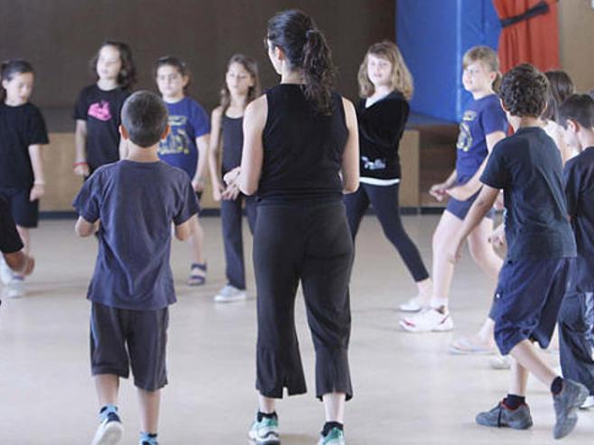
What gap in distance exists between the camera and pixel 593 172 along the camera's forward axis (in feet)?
23.4

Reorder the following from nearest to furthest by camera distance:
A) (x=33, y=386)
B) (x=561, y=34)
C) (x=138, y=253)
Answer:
(x=138, y=253), (x=33, y=386), (x=561, y=34)

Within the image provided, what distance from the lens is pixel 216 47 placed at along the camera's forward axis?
2211 cm

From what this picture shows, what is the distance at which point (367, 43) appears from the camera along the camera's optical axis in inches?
876

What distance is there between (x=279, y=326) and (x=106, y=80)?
5.09 meters

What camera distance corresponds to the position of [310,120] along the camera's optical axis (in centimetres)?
631

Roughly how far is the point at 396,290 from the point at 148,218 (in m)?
5.09

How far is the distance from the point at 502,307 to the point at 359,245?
711 cm

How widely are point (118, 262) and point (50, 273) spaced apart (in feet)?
19.8

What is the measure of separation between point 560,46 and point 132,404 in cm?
881

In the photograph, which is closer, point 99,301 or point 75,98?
point 99,301

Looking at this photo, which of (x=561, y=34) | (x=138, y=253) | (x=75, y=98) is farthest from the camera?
(x=75, y=98)

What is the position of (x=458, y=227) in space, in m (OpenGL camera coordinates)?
(0.72, -0.02, -9.30)

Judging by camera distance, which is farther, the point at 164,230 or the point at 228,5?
the point at 228,5

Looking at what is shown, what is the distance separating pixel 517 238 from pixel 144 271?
133 centimetres

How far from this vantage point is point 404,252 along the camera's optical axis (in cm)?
1009

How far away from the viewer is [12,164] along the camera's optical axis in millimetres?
11087

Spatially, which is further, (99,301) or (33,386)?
(33,386)

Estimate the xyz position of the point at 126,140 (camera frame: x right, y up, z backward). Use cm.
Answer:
(-54, 26, -656)

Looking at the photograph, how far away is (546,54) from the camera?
625 inches

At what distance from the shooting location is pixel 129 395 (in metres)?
7.81

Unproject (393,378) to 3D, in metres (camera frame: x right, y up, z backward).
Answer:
(0.38, -0.62, -8.22)

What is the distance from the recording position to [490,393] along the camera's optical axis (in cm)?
787
